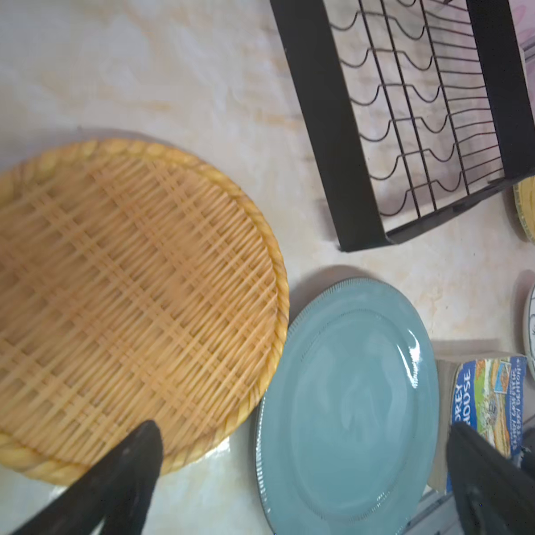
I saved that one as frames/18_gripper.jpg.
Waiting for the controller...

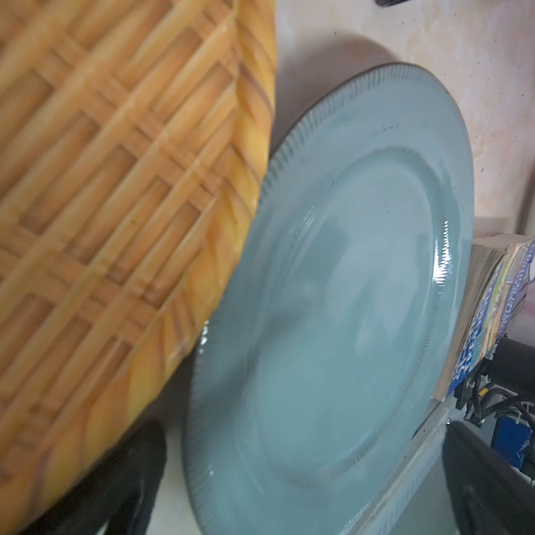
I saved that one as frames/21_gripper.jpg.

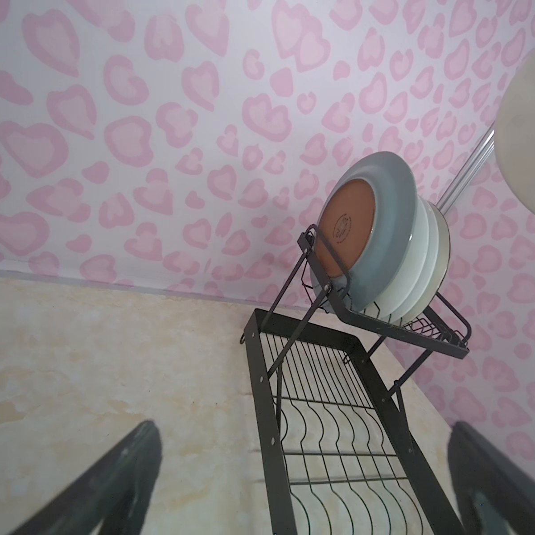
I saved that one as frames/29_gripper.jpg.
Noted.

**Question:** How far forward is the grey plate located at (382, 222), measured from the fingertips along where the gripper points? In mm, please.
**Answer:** 278

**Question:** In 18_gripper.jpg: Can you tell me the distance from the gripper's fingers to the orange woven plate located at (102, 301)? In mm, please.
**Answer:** 136

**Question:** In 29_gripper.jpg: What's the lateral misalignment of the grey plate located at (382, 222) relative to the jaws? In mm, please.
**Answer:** 101 right

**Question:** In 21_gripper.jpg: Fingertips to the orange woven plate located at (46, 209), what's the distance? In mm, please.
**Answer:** 86

